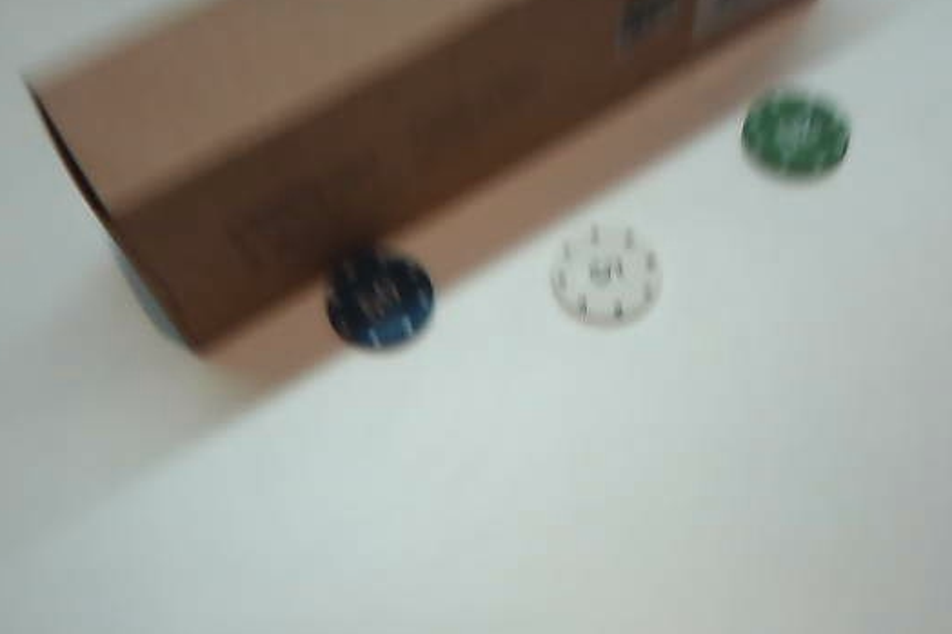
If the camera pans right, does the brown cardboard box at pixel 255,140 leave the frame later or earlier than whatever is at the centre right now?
Earlier.
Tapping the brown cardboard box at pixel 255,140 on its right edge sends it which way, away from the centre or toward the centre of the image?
Away from the centre.
